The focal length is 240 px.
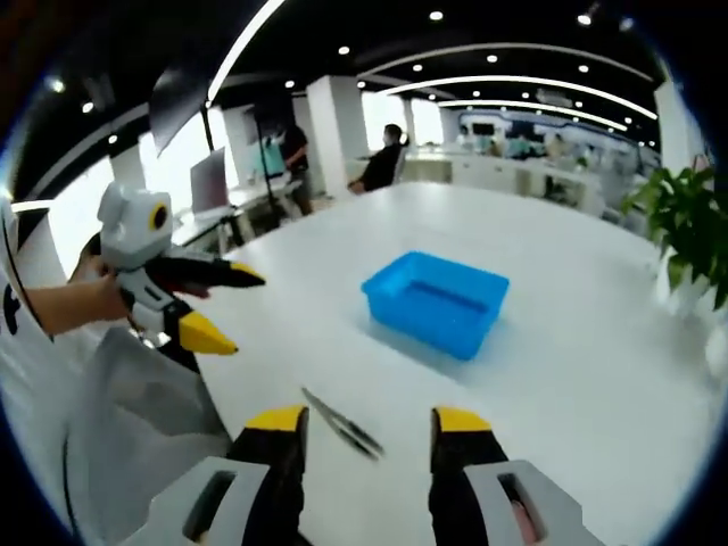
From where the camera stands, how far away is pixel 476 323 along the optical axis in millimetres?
299

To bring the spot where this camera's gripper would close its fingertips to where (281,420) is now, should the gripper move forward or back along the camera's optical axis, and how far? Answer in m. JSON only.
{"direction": "back", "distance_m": 0.041}

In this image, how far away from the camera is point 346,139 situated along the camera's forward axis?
3.288m

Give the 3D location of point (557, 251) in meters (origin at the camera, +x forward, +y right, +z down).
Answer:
(0.423, 0.440, -0.088)

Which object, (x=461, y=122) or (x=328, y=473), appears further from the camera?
(x=461, y=122)

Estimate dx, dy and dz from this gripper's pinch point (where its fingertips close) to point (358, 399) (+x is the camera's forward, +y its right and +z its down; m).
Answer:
(0.113, -0.013, 0.055)

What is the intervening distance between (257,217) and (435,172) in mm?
2633

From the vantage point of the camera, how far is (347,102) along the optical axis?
2951 mm

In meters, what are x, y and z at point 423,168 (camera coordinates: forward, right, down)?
(3.183, 0.839, -1.794)

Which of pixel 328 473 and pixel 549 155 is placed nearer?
pixel 328 473

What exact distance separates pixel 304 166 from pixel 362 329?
240.8 centimetres

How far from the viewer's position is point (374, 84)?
3.468 metres

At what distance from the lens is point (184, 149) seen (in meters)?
2.408

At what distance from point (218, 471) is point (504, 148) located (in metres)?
5.621

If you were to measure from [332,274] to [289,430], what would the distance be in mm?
398

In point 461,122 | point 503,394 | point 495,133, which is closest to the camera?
point 503,394

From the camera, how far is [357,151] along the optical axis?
11.657 feet

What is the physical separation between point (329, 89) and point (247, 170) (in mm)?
1887

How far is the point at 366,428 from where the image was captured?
0.209 m

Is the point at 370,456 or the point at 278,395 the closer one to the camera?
the point at 370,456

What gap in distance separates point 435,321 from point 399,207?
61.9cm

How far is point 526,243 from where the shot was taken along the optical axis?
0.471 metres

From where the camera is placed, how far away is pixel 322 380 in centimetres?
26.6

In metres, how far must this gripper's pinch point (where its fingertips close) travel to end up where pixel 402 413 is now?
0.116

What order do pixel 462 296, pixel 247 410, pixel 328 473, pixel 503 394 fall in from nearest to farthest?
pixel 328 473 < pixel 503 394 < pixel 247 410 < pixel 462 296

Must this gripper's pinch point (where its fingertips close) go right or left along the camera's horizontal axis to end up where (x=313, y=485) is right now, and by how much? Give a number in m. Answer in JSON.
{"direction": "left", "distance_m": 0.053}

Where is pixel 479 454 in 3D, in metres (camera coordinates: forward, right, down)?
(0.058, 0.036, 0.053)
